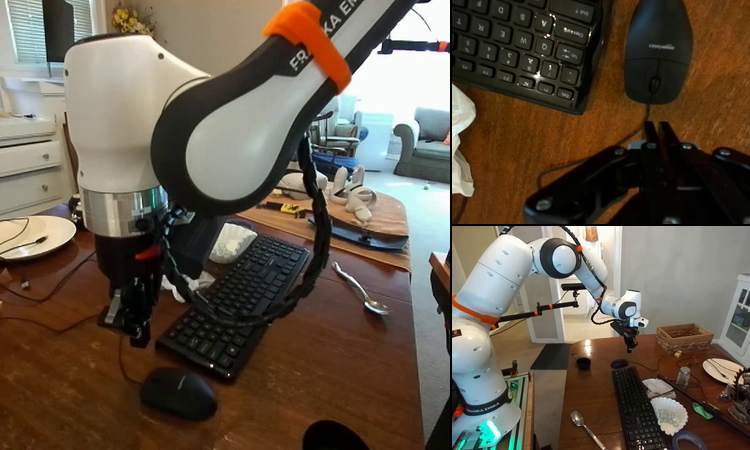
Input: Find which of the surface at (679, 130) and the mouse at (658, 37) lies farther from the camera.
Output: The surface at (679, 130)
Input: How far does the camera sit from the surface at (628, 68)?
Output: 210 mm
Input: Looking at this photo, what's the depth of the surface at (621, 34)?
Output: 222 mm
